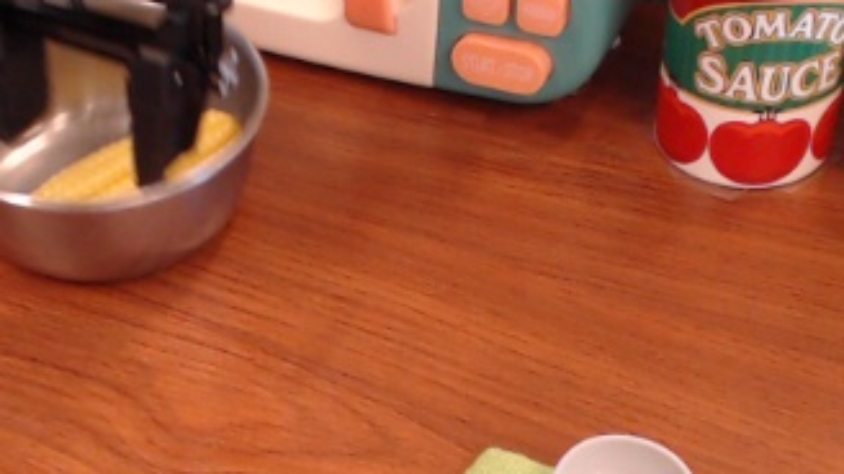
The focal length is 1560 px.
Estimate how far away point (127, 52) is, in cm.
47.4
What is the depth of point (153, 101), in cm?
46.9
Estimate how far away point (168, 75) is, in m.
0.461
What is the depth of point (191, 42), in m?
0.465
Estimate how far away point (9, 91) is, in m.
0.503
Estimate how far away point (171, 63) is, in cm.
45.8
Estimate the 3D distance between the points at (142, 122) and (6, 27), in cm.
5.6
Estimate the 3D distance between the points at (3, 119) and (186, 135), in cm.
6.0
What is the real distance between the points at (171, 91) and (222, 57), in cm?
1.8
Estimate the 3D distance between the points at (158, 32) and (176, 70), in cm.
1.3
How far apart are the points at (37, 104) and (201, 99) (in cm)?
6.5
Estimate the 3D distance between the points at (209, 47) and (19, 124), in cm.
8.8
